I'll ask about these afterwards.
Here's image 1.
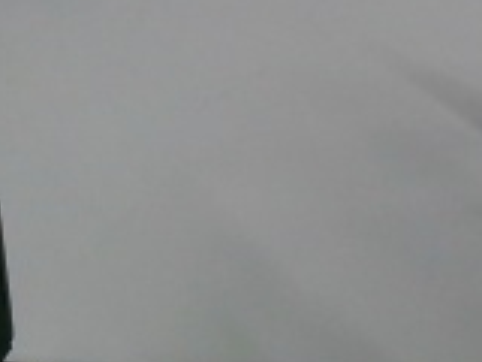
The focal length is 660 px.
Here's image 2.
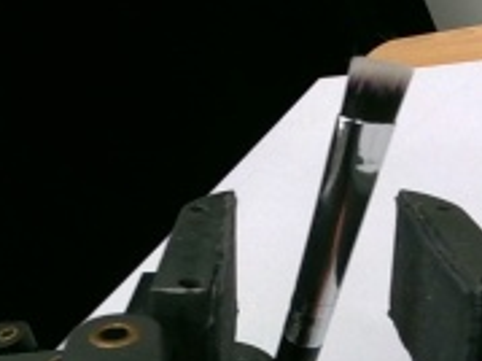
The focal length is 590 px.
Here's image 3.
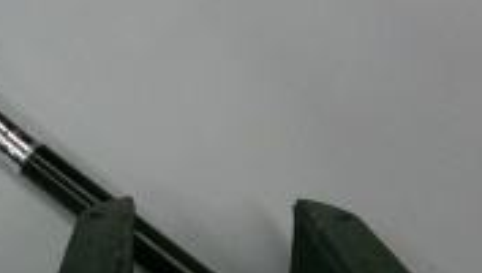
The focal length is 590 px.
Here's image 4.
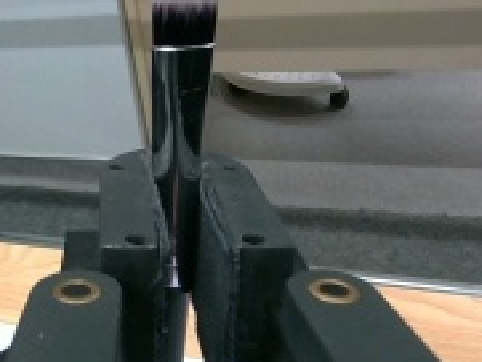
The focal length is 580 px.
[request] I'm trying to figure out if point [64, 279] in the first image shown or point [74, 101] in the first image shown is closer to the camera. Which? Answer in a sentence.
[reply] The nearer one is point [64, 279] in the first image shown.
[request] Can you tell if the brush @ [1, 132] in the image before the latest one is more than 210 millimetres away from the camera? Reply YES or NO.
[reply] NO.
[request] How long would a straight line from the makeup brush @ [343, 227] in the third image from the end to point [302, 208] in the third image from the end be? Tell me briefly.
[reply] Roughly 350 millimetres.
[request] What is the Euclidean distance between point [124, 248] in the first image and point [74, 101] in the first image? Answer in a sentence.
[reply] My estimate is 67 millimetres.
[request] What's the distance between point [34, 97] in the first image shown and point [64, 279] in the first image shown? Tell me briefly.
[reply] Somewhere around 77 millimetres.
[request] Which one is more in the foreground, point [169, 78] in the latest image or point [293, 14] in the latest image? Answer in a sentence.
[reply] That would be point [169, 78] in the latest image.
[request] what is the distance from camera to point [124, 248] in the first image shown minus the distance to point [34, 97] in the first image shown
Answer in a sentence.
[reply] I'd say -37 millimetres.
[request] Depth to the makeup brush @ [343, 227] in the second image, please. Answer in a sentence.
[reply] I'd say 91 millimetres.
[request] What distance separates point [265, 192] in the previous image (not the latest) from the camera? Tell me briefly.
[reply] Around 118 millimetres.
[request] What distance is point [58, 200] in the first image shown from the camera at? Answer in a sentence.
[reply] The depth is 210 millimetres.
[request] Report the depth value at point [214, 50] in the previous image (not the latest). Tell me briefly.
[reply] Roughly 131 millimetres from the viewpoint.
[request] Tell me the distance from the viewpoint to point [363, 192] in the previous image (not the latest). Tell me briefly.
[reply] 121 millimetres from the camera.
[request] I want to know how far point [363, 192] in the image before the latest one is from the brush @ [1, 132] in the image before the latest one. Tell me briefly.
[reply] roughly 74 millimetres
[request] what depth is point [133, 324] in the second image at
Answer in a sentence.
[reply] The depth is 73 millimetres.
